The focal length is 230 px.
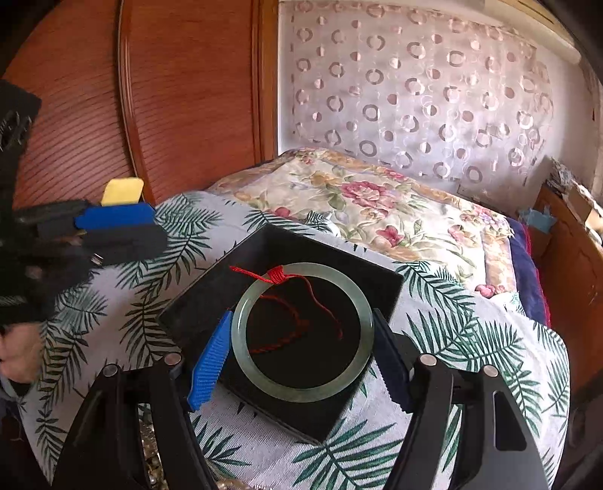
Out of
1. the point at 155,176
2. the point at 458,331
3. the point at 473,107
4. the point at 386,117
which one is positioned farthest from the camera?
the point at 386,117

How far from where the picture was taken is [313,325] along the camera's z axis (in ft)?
0.608

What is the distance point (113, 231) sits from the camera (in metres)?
0.081

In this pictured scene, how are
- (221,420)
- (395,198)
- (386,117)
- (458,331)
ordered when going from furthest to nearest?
(386,117) > (395,198) > (458,331) > (221,420)

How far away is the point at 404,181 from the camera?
1.113 metres

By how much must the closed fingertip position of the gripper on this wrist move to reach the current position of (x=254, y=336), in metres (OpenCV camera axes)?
(-0.038, 0.030, 0.049)

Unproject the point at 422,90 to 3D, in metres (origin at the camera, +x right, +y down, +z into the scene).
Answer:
(0.915, -1.231, 1.241)

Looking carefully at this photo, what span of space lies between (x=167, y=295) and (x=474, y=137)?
79.04 inches

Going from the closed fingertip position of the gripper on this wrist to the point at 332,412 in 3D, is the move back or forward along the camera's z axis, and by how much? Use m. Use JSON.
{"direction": "back", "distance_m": 0.035}

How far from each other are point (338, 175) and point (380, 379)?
3.567 feet

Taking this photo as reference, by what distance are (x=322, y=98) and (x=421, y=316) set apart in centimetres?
205.7

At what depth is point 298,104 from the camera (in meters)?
1.819

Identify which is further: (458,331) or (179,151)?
(179,151)

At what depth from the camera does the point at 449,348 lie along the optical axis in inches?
6.56

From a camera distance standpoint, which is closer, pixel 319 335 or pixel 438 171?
pixel 319 335

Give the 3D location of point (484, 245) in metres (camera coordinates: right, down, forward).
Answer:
(0.754, -0.036, 0.730)

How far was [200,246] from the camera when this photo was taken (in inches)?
10.60

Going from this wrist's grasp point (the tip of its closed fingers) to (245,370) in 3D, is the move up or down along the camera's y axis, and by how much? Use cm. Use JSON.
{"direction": "down", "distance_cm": 1.9}

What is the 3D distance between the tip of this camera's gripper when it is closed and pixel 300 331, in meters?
0.060

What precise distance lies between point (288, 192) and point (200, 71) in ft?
2.222

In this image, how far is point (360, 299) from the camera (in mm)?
110

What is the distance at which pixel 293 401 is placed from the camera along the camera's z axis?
91mm

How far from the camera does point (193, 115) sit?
76.9cm

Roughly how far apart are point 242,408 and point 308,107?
2202mm

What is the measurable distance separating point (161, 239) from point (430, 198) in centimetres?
117.3

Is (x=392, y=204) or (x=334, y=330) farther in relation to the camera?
(x=392, y=204)

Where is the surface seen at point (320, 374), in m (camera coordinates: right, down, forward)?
(0.014, 0.088, 0.154)
